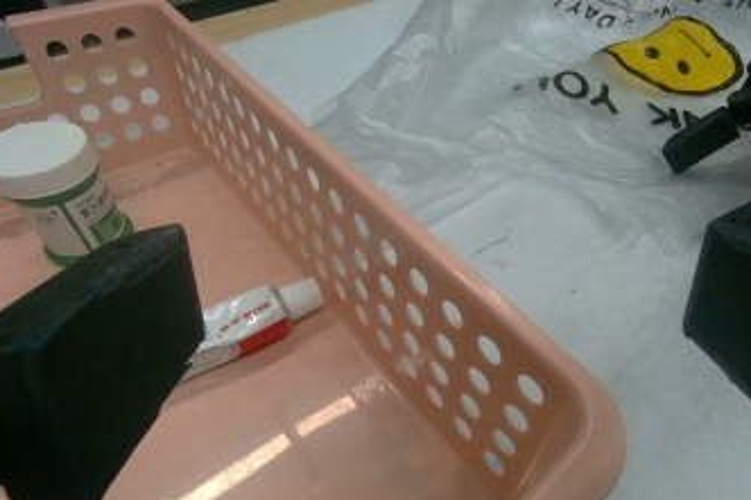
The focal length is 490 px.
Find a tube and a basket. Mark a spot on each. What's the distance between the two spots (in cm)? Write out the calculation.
Tube: pixel (249, 320), depth ≈ 19.6 cm
Basket: pixel (412, 424), depth ≈ 18.9 cm
Offset across the image ≈ 7.6 cm
Depth offset = 19.6 − 18.9 = 0.7 cm
Straight-line distance = √(offset across the image² + depth offset²) = √(7.6² + 0.7²) = 7.6 cm
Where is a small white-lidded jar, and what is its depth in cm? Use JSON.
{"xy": [37, 161], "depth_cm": 19.7}
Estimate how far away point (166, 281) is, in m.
0.073
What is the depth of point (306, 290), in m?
0.207
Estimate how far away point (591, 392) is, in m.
0.111
